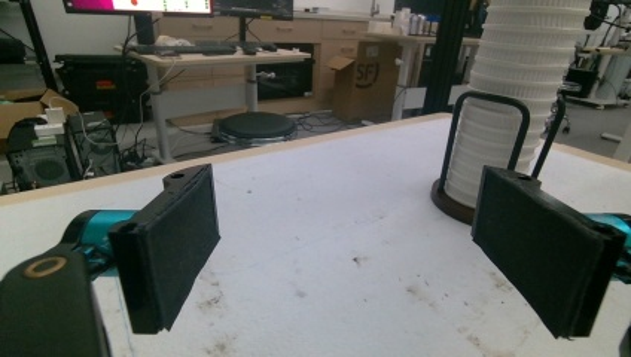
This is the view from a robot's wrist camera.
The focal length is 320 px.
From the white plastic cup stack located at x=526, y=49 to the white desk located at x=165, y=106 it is 179 centimeters.
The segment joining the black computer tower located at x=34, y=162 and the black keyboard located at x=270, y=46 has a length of 114 centimeters.
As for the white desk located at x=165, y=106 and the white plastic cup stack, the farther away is the white desk.
